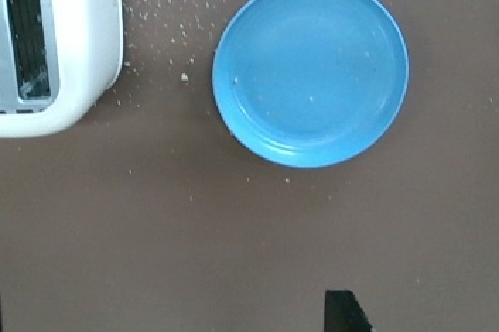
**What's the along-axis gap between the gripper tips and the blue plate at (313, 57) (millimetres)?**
412 millimetres

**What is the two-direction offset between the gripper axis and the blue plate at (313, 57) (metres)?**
right by 0.127 metres, up by 0.066 metres

